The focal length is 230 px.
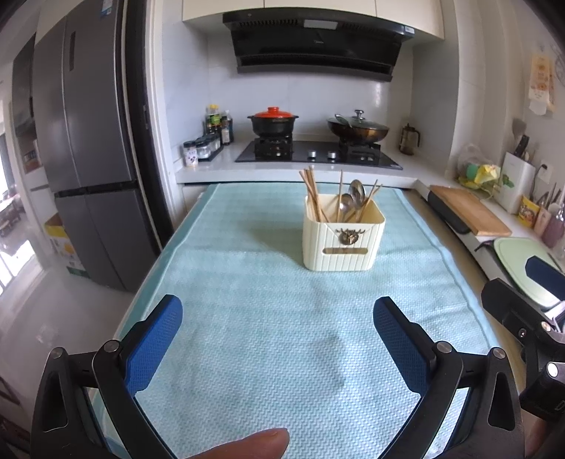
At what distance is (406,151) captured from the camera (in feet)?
3.952

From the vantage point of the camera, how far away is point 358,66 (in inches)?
38.62

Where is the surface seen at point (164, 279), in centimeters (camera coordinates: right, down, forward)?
(-26.8, 11.3, 46.2)

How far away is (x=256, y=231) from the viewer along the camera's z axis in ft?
2.045

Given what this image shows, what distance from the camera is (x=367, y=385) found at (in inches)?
10.80

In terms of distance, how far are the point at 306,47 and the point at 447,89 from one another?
29.48 inches

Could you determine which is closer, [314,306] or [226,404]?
[226,404]

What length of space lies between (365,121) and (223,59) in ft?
2.986

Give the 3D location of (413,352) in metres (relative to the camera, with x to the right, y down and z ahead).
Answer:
(0.050, 0.047, 0.068)

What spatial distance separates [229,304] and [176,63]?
0.999 m

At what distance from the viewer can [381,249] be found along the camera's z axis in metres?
0.555

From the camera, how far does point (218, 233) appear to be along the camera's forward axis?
2.017 ft

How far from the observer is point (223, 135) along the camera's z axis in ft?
4.013

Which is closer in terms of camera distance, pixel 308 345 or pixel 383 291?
pixel 308 345

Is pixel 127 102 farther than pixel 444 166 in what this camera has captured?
No

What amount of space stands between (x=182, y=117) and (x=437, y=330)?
1185 mm

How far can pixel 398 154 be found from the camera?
1.166m
